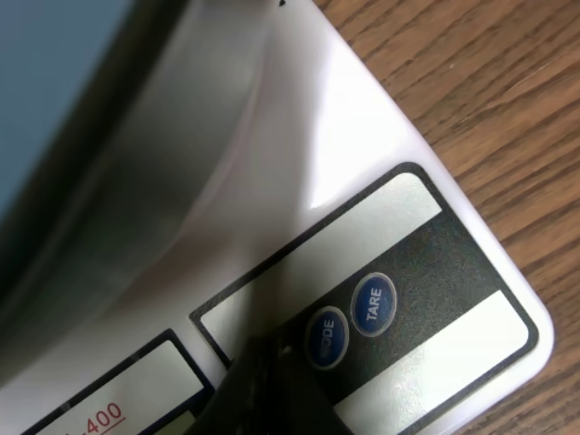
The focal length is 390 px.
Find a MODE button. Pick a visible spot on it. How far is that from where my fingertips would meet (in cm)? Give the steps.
Where the fingertips would meet: at (271, 357), depth ~ 9.5 cm
MODE button: at (328, 336), depth ~ 9.7 cm
Forward = object depth - fingertip depth = 9.7 - 9.5 = 0.2 cm
Right of the fingertips ~ 1.4 cm
Down from the fingertips ~ -0.5 cm
Distance = sqrt(forward**2 + right**2 + down**2) = sqrt(0.2**2 + 1.4**2 + (-0.5)**2) = 1.5 cm
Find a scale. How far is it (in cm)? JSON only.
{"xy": [372, 218], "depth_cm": 9.6}
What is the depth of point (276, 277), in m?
0.097
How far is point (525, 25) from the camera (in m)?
0.117
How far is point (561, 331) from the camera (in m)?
0.108
